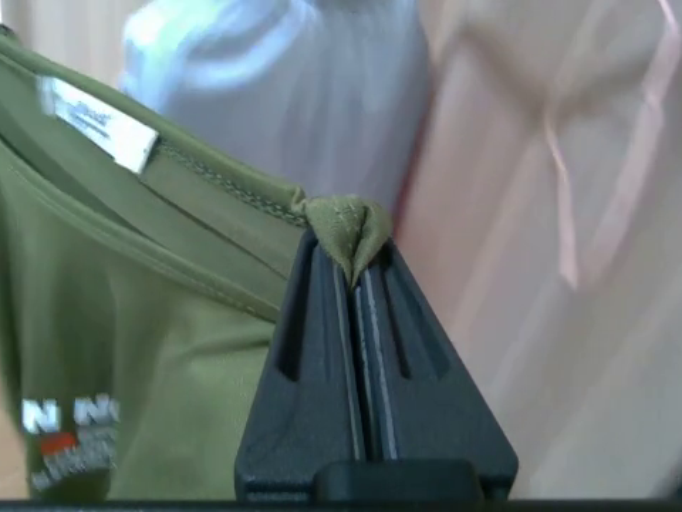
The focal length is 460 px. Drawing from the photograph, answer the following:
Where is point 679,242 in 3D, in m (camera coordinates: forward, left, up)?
(0.488, -0.343, 0.014)

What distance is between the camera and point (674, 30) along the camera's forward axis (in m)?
0.446

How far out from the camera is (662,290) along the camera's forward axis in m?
0.507

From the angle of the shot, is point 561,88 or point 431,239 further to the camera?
point 431,239

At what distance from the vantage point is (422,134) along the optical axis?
62.2 centimetres

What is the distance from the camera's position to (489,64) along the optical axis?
1.801 feet

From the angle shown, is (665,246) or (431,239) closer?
(665,246)

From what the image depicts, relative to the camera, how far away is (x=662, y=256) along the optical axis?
499 millimetres

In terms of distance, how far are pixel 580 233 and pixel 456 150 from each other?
176mm

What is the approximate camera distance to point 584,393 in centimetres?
58.2

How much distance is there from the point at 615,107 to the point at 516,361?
324 millimetres

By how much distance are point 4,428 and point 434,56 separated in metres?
1.125

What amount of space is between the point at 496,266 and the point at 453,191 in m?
0.112

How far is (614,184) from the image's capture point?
50.5cm

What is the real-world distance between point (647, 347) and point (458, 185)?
281 mm

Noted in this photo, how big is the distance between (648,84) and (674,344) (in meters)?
0.272

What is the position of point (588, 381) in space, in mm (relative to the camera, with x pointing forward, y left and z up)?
(576, -299, -153)

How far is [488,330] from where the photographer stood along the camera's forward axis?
63.5 cm

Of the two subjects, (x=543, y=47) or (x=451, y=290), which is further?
(x=451, y=290)

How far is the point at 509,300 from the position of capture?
1.988ft

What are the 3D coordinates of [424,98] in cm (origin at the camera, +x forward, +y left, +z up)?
(59.5, -10.5, 19.9)
